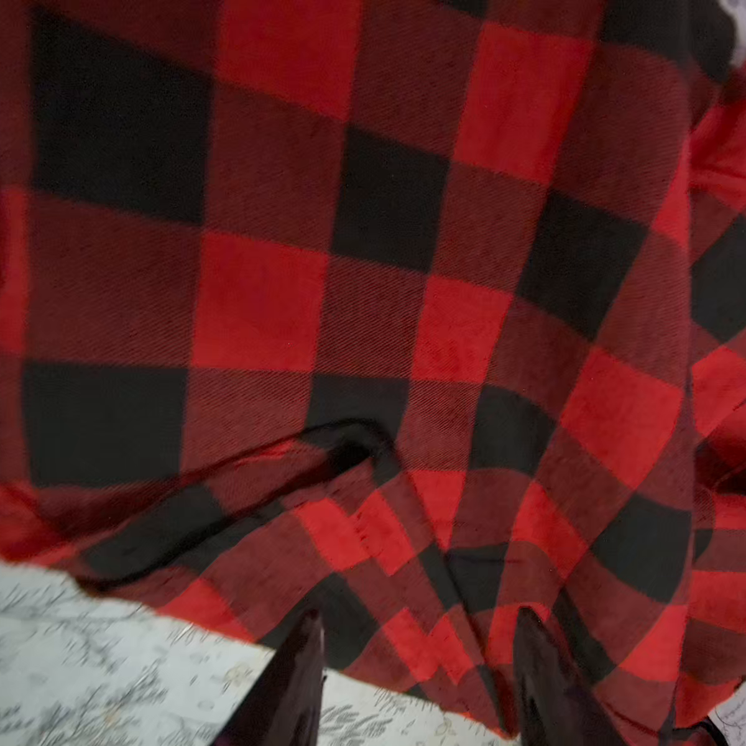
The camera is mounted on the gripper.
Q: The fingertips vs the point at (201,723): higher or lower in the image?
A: The fingertips are higher in the image.
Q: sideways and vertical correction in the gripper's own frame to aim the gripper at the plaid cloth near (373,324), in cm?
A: The gripper should go 1.7 centimetres to the left and 3.7 centimetres up.
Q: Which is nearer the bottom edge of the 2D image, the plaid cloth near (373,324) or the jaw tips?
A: The jaw tips are nearer the bottom of the 2D image than the plaid cloth near (373,324).
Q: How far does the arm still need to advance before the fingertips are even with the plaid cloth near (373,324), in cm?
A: The plaid cloth near (373,324): 9.2 centimetres.
